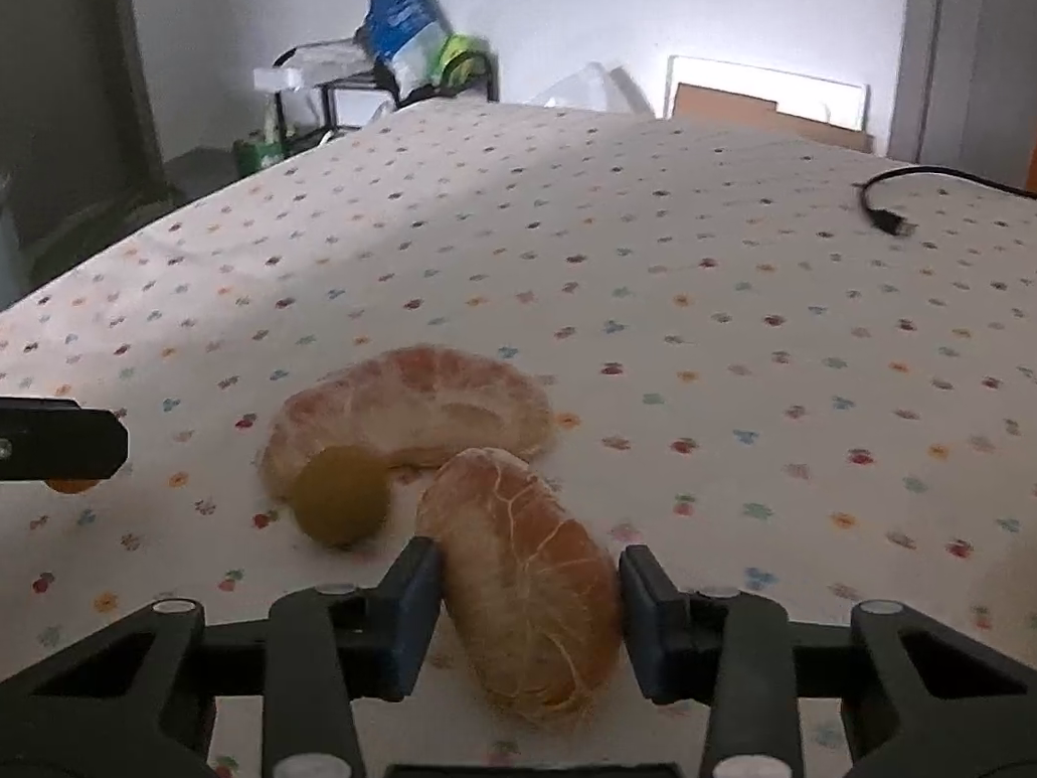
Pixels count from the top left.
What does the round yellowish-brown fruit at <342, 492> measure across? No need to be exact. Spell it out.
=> Three centimetres.
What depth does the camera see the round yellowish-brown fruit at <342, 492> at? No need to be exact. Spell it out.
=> Nineteen centimetres.
